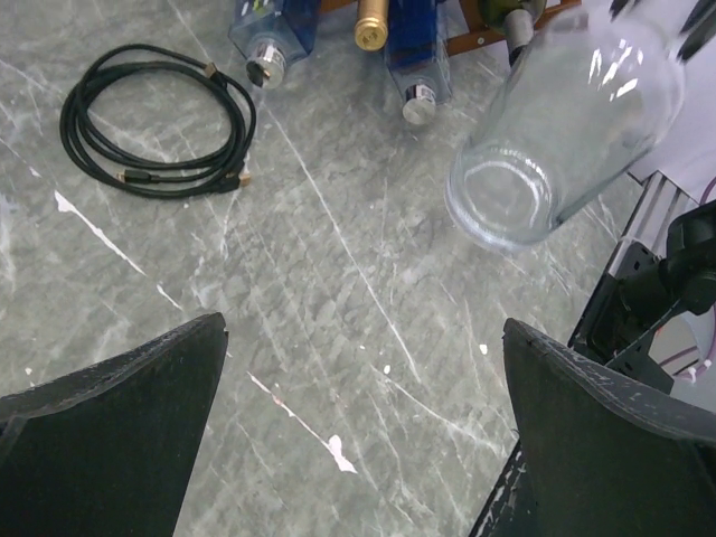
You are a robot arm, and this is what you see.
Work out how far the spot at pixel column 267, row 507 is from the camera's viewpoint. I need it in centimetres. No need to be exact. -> 34 centimetres.
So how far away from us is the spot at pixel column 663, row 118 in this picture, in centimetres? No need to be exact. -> 23 centimetres.
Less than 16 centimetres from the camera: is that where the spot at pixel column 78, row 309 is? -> No.
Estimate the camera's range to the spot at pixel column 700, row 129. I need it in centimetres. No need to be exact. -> 66 centimetres.
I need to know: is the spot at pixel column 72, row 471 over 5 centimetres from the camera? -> Yes.
